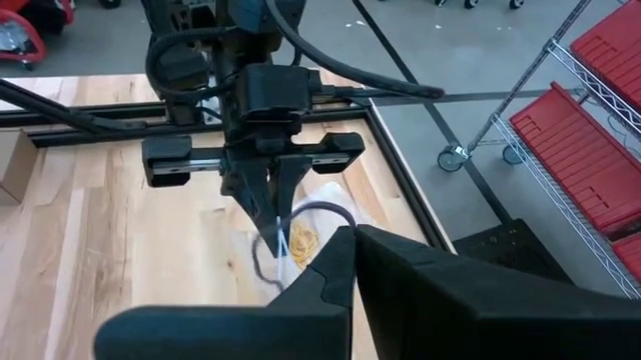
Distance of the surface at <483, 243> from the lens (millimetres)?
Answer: 746 millimeters
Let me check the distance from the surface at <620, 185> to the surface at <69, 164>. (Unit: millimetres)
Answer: 1468 millimeters
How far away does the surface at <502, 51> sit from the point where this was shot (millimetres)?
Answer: 2610 millimeters
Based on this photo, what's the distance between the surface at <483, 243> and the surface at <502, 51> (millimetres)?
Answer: 2473 millimeters
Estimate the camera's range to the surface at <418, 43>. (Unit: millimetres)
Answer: 2439 millimeters
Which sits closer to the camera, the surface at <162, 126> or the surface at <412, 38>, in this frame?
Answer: the surface at <162, 126>
